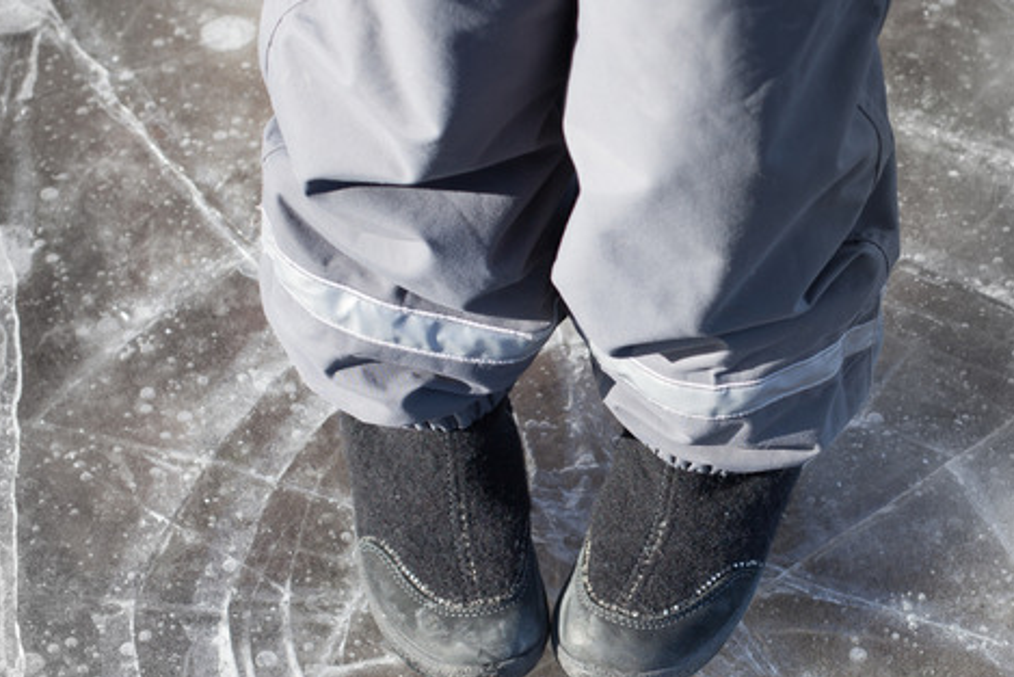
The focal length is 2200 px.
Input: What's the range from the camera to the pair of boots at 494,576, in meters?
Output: 1.022 m.
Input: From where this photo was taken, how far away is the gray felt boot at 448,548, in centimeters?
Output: 102.3 cm.
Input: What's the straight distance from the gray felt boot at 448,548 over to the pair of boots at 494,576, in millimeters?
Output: 25 mm.
